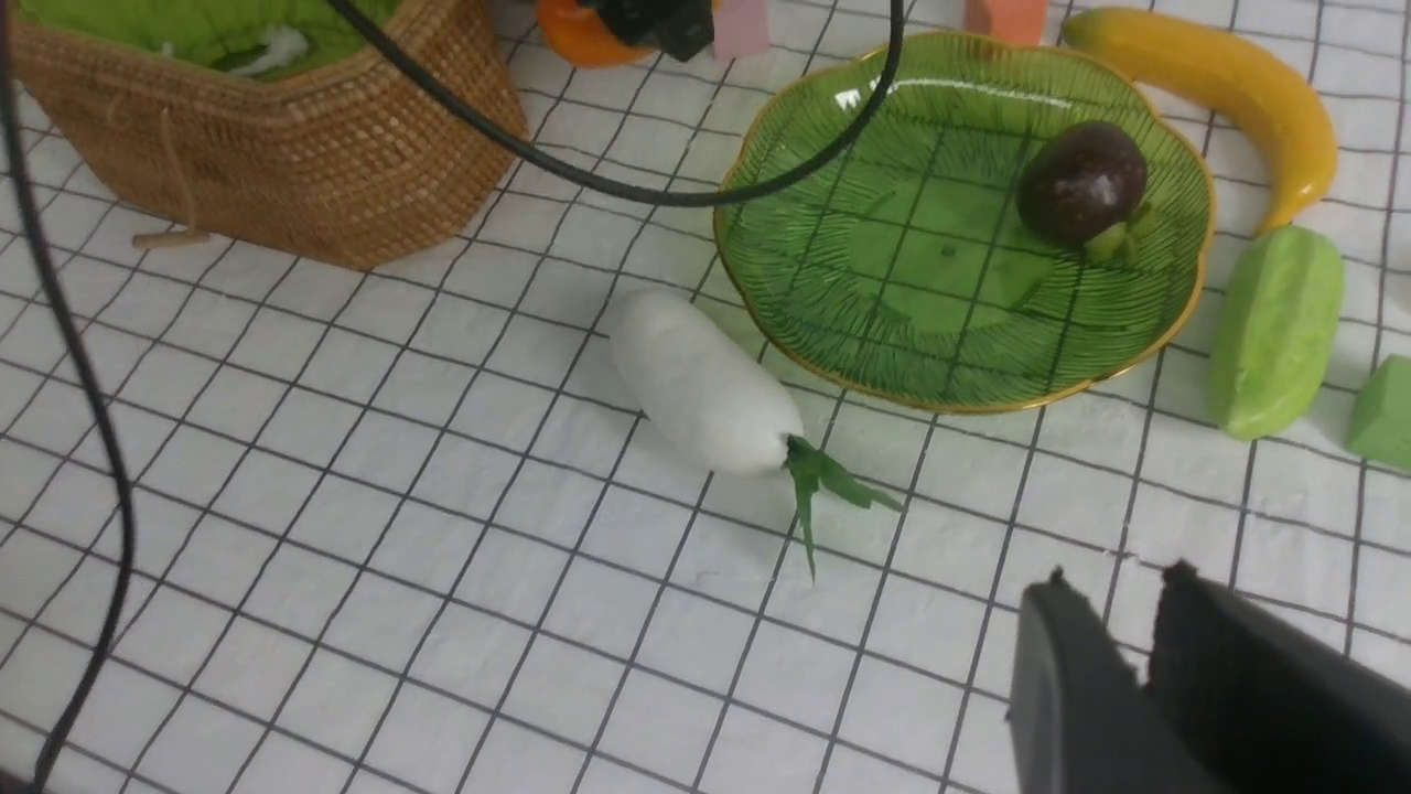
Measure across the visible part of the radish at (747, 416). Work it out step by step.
Physical size ≈ 5.3 cm
Edge pixels: (702, 464), (780, 382)
Apparent size = √((780 − 702)² + (464 − 382)²) = 113 px
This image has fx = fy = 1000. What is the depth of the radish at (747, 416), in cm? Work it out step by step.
Depth = focal length × physical size / apparent size = 1000 × 5.3 / 113 = 46.9 cm
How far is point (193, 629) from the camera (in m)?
0.48
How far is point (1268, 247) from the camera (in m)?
0.48
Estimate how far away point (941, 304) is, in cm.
52.8
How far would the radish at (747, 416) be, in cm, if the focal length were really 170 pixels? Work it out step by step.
Depth = focal length × physical size / apparent size = 170 × 5.3 / 113 = 8.0 cm
